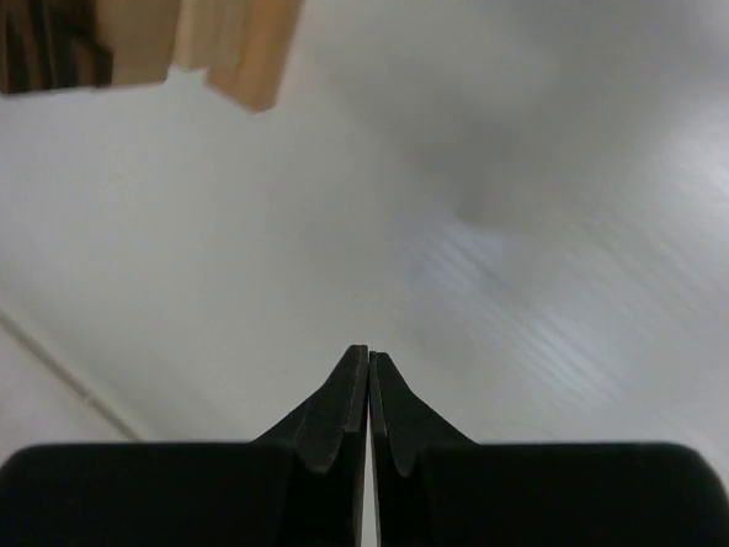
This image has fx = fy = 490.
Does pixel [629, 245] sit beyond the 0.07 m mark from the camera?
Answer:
yes
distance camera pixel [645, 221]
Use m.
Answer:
That's 0.156 m.
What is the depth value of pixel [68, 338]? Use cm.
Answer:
That's 34.3 cm.
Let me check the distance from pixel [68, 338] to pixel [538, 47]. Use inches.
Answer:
roughly 13.7 in
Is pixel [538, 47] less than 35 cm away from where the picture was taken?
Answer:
yes
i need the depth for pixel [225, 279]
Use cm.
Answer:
That's 25.1 cm.
